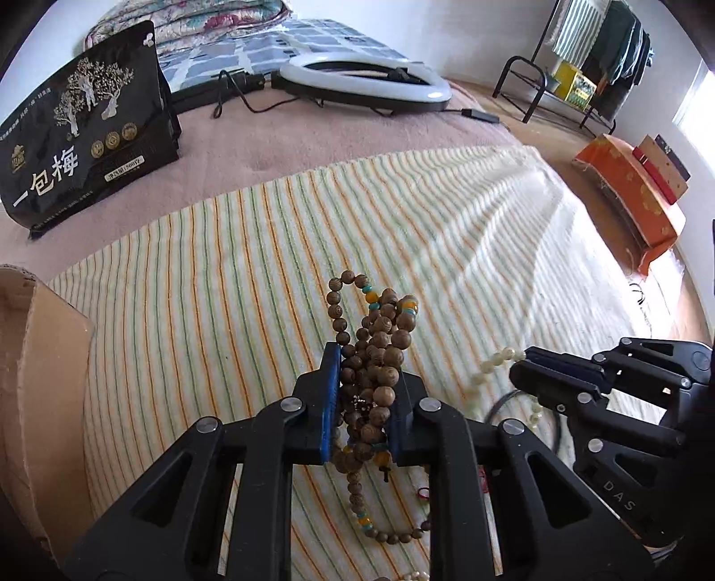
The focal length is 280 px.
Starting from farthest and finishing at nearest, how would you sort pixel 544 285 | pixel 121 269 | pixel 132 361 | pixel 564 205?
pixel 564 205, pixel 544 285, pixel 121 269, pixel 132 361

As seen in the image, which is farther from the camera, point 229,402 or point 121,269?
point 121,269

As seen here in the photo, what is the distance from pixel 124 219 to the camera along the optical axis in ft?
0.542

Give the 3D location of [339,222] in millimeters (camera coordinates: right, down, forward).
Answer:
(-13, -40, 184)

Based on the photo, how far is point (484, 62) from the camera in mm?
1286

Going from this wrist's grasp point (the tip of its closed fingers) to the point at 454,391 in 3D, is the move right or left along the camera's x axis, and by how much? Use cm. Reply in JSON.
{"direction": "right", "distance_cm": 5.4}

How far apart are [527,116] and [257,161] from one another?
1698 mm

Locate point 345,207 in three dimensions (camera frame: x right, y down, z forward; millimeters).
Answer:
(-9, -53, 192)

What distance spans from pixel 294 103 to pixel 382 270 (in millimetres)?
250

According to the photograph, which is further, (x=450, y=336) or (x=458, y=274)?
(x=458, y=274)

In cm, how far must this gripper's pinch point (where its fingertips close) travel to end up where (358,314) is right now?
2.8

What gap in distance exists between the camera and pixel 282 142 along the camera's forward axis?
0.754 feet

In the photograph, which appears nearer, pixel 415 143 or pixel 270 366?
pixel 270 366

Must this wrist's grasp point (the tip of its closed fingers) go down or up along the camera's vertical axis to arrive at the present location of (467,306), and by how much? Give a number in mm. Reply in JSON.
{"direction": "up", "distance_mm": 19}

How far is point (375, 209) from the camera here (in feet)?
0.638

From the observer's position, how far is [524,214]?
0.734 ft

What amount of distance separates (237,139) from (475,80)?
6.501ft

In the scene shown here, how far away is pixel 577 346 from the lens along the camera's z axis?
166 mm

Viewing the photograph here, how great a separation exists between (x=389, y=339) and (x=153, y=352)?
133mm

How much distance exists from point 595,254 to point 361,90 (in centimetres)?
31.9

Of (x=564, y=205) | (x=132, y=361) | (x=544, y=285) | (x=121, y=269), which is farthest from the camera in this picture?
(x=564, y=205)

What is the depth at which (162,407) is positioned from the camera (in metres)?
0.110

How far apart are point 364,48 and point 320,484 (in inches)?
32.52

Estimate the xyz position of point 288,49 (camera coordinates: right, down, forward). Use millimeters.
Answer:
(-166, -554, 465)

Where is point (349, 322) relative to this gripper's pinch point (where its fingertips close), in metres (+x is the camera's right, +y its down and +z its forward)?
(-0.005, -0.013, 0.020)

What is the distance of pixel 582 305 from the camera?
0.613 feet

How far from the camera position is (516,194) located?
0.237m
